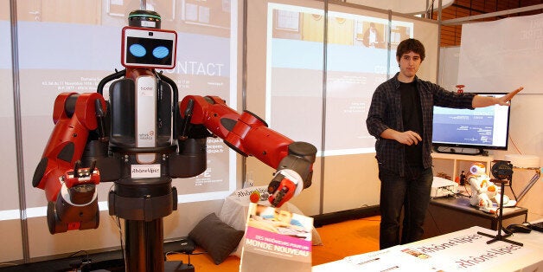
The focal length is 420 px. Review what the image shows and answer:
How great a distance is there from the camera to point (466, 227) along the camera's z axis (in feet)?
10.2

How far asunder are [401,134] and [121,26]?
232 centimetres

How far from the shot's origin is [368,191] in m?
4.85

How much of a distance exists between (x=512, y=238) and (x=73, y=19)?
3214 mm

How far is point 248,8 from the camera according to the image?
3828mm

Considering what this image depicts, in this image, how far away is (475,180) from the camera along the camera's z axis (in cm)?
317

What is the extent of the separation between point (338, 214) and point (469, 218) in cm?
164

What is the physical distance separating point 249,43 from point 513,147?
2.98m

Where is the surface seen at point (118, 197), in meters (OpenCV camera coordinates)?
(-0.61, 0.25, 1.67)

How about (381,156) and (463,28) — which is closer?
(381,156)

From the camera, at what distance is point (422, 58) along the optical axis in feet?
8.51

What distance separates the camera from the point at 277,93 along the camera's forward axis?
13.3ft

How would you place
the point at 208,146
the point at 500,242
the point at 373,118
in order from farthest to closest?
the point at 208,146, the point at 373,118, the point at 500,242

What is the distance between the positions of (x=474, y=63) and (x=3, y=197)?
15.6ft

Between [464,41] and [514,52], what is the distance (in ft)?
1.99

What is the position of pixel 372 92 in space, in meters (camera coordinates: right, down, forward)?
(1.14, -0.49, 4.73)

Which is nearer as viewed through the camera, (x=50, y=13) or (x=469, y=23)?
(x=50, y=13)

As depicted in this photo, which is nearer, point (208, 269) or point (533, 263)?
point (533, 263)

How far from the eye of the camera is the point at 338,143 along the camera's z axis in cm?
450

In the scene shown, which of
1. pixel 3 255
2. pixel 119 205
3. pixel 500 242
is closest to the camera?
pixel 119 205

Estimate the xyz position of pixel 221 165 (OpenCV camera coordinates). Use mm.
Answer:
(-455, 265, 3822)

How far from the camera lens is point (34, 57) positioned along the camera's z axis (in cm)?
303

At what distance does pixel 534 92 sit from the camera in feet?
13.8
